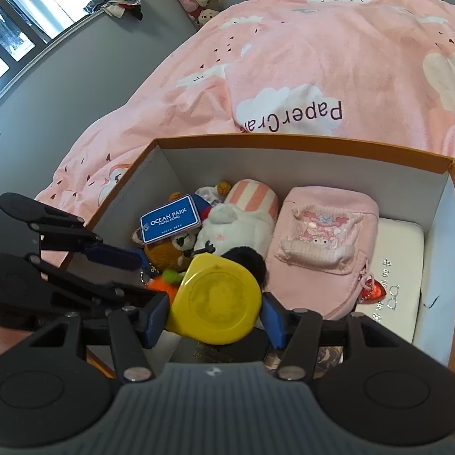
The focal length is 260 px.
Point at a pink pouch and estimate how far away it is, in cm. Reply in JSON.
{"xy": [324, 230], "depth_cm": 19.7}
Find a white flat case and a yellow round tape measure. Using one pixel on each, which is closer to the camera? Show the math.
White flat case: pixel (394, 276), depth ≈ 17.7 cm
Yellow round tape measure: pixel (217, 298), depth ≈ 13.3 cm
Comparison: 13.3 < 17.7
Answer: yellow round tape measure
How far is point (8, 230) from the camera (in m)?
0.141
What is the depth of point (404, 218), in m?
0.193
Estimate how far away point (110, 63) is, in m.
1.208
